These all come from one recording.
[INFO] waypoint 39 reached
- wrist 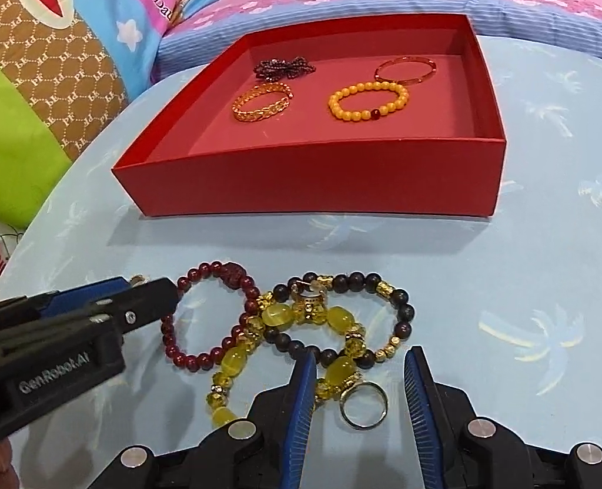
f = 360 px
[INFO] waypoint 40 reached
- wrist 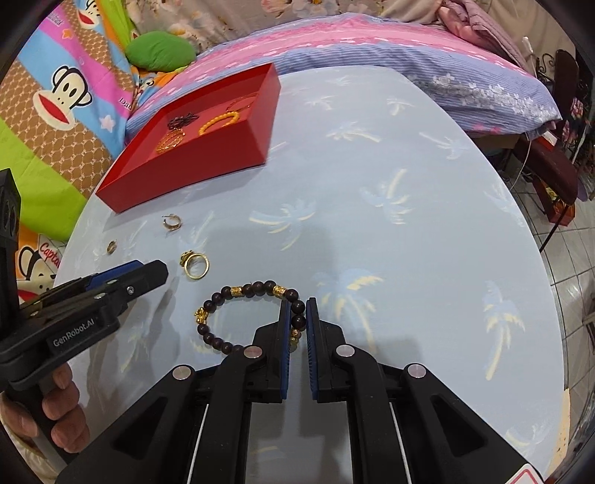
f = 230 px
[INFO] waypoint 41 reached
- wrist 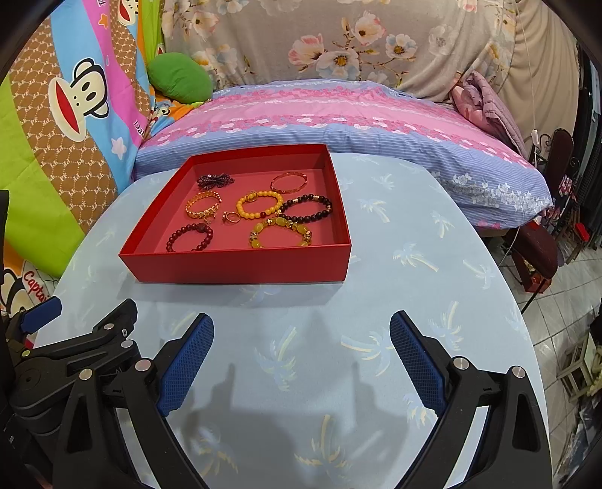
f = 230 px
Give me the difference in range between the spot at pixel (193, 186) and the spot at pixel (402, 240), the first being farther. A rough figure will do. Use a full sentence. In this image, the spot at pixel (193, 186) is behind the spot at pixel (402, 240) by roughly 11 centimeters.
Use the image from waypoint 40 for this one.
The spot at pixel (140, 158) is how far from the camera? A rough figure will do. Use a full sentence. The spot at pixel (140, 158) is at a depth of 30 centimeters.
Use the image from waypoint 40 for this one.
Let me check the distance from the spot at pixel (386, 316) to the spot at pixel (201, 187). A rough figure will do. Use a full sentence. From the spot at pixel (386, 316) to the spot at pixel (201, 187) it is 21 centimeters.
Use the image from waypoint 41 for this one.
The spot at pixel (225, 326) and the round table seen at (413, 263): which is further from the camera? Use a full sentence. Of the pair the spot at pixel (225, 326) and the round table seen at (413, 263), the one farther out is the round table seen at (413, 263).
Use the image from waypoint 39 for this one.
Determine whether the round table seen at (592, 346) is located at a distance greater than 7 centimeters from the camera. Yes.
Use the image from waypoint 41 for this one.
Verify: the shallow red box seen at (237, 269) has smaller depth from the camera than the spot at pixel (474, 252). Yes.
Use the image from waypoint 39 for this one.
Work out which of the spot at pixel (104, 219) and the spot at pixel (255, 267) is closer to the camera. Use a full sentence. The nearer to the camera, of the spot at pixel (104, 219) and the spot at pixel (255, 267), is the spot at pixel (255, 267).
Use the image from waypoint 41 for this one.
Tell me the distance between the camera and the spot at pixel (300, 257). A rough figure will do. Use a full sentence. The distance between the camera and the spot at pixel (300, 257) comes out to 20 centimeters.
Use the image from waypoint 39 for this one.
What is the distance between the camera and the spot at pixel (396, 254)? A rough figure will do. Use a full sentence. From where the picture was taken, the spot at pixel (396, 254) is about 18 centimeters away.
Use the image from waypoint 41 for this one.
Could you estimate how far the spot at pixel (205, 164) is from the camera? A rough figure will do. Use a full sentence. The range from the camera to the spot at pixel (205, 164) is 37 centimeters.
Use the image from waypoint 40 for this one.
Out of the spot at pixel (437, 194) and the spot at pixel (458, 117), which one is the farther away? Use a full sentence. Comparing the spot at pixel (437, 194) with the spot at pixel (458, 117), the object at greater depth is the spot at pixel (458, 117).
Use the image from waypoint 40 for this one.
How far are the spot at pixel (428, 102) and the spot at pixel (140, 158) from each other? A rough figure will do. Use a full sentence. The actual distance between the spot at pixel (428, 102) and the spot at pixel (140, 158) is close to 44 centimeters.
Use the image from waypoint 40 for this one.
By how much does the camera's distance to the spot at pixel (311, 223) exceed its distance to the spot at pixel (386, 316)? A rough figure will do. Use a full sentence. Taking the spot at pixel (386, 316) as the reference, the spot at pixel (311, 223) is farther away by 4 centimeters.
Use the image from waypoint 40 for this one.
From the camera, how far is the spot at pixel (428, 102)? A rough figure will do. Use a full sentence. The spot at pixel (428, 102) is at a depth of 22 centimeters.
